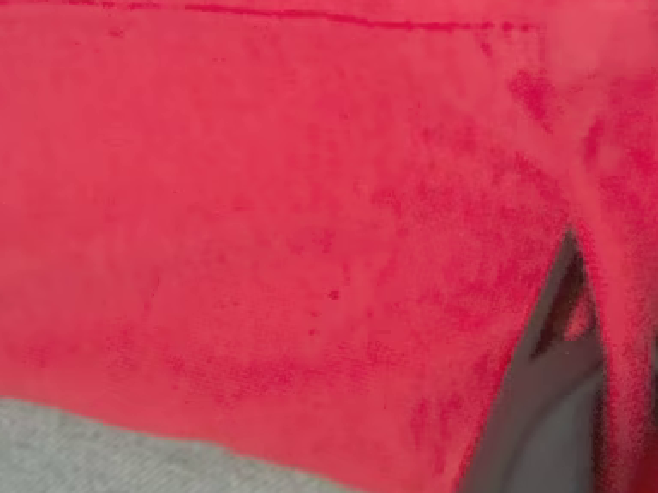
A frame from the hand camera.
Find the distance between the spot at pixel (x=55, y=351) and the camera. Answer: 14.6 cm
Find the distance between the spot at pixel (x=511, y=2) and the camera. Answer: 9.6 cm
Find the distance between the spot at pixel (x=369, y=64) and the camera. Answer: 11.1 cm
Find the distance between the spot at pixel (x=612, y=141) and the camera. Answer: 8.5 cm
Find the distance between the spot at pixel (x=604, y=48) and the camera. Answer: 8.5 cm
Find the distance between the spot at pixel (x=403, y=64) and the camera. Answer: 10.7 cm
